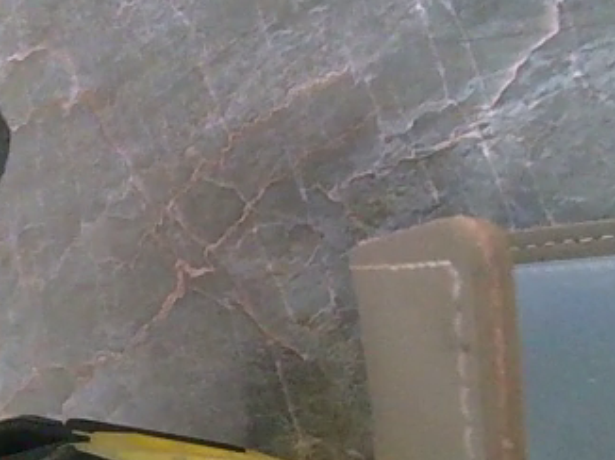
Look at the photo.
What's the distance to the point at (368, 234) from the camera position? 14.3 centimeters
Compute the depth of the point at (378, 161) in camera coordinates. 14.1 centimeters
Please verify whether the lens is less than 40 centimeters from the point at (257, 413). yes
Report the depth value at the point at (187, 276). 18.2 centimeters
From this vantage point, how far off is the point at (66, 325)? 22.3 centimeters
